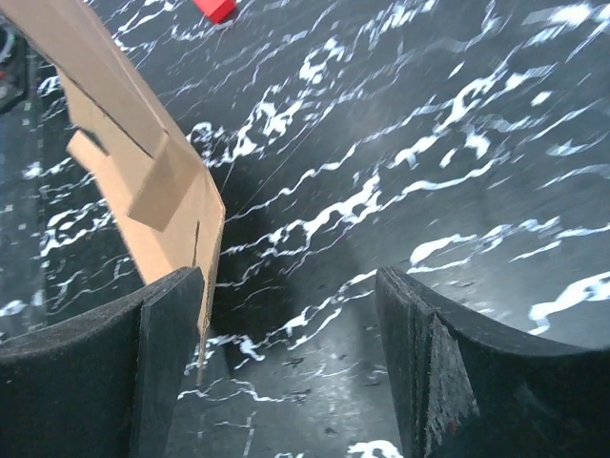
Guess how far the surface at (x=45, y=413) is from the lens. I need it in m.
I'd estimate 0.064 m.

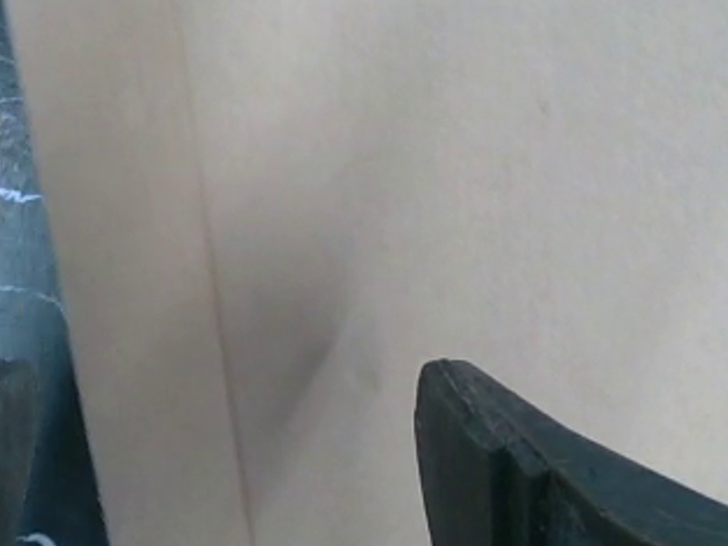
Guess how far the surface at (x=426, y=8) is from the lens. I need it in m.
I'd estimate 0.171 m.

